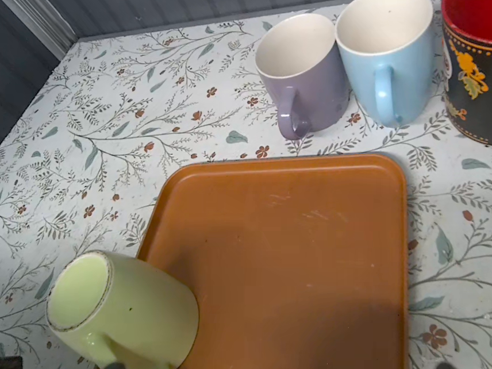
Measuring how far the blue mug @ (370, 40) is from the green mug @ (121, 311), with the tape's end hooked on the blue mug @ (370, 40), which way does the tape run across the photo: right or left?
left
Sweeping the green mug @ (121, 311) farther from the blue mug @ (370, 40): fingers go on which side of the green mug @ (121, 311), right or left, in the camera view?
right
